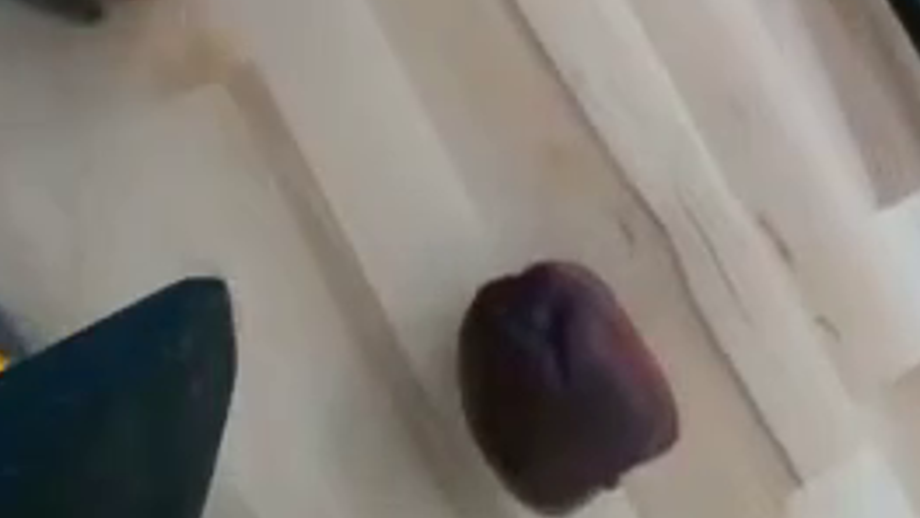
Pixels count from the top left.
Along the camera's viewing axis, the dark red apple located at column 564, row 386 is 33.7 centimetres out.
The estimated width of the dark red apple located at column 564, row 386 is 6.0 centimetres.
